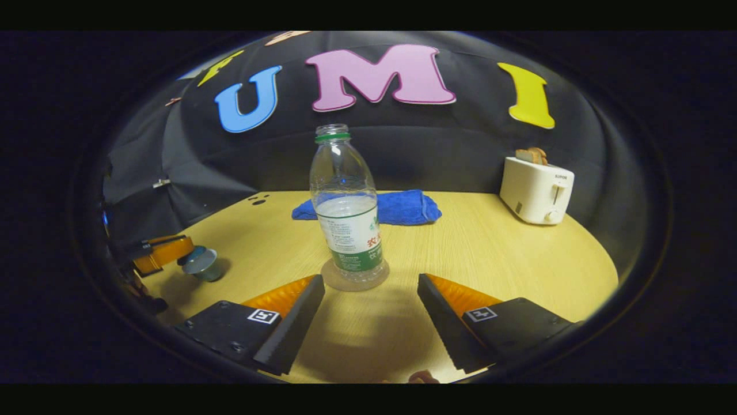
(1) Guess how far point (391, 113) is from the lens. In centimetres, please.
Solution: 39.2 centimetres
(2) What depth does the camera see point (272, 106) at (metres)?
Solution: 0.396 metres
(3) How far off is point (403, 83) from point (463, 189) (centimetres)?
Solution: 38.0 centimetres
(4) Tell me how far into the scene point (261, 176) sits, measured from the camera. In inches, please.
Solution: 23.4 inches
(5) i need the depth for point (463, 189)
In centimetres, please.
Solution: 50.5 centimetres
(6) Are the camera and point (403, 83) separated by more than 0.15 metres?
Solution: yes
